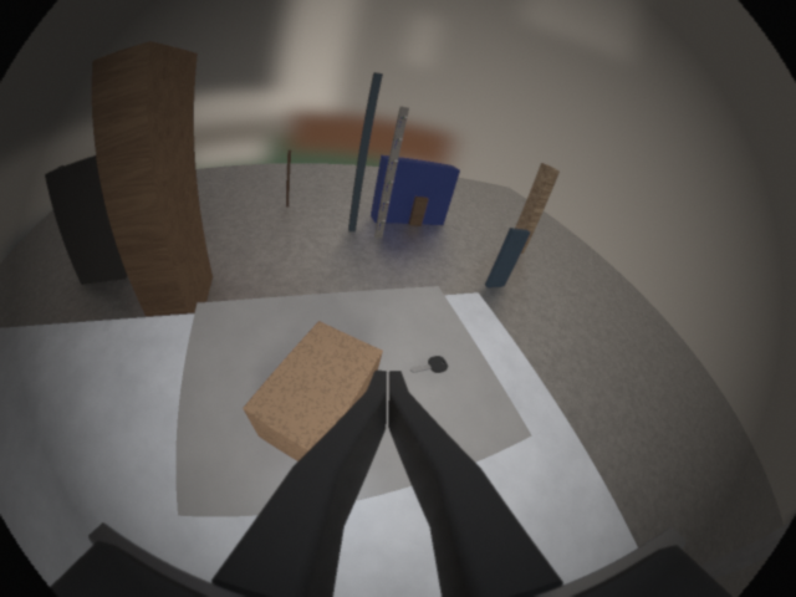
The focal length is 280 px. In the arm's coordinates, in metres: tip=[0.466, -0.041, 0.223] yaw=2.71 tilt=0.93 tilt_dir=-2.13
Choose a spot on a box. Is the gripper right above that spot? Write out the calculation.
Box: pixel (311, 389)
Where the gripper would land if lowered straight down: (362, 463)
Error right in the image: about -0.051 m
Error up in the image: about 0.038 m
Image right, in the arm's axes = (cos(yaw), sin(yaw)) = (cos(2.71), sin(2.71)) = (-0.908, 0.418)
Image up, in the arm's axes = (-sin(yaw), cos(yaw)) = (-0.418, -0.908)
Move = error right * image right + error up * image up = -0.051 * (-0.908, 0.418) + 0.038 * (-0.418, -0.908) = (0.030, -0.056) m
New position = tip + move = (0.466, -0.041) + (0.030, -0.056) = (0.496, -0.097) m
Distance to move = sqrt(0.030^2 + (-0.056)^2) = 0.064 m
Lined up (within 0.02 m)? 0.064 >= 0.02, so no
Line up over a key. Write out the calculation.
Key: pixel (433, 365)
Where the gripper would land if lowered straight down: (362, 463)
Error right in the image: about 0.079 m
Error up in the image: about 0.127 m
Image right, in the arm's axes = (cos(yaw), sin(yaw)) = (cos(2.71), sin(2.71)) = (-0.908, 0.418)
Image up, in the arm's axes = (-sin(yaw), cos(yaw)) = (-0.418, -0.908)
Move = error right * image right + error up * image up = 0.079 * (-0.908, 0.418) + 0.127 * (-0.418, -0.908) = (-0.125, -0.082) m
New position = tip + move = (0.466, -0.041) + (-0.125, -0.082) = (0.341, -0.123) m
Distance to move = sqrt((-0.125)^2 + (-0.082)^2) = 0.149 m
Lined up already (within 0.02 m)? 0.149 >= 0.02, so no
